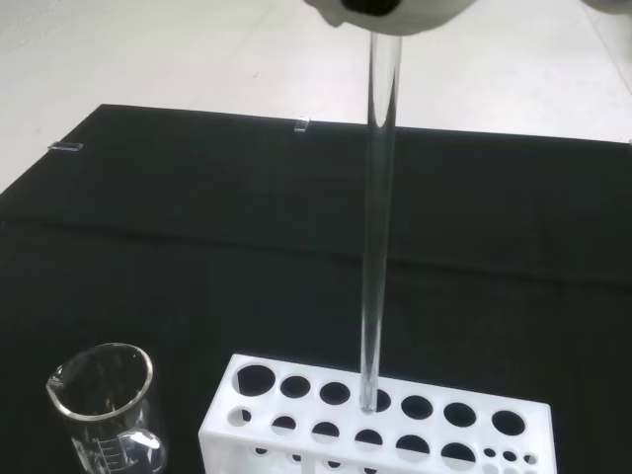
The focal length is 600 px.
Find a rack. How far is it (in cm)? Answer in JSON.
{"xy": [375, 419], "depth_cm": 41.2}
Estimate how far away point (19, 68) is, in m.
1.159
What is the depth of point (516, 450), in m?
0.394
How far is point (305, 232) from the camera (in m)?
0.719
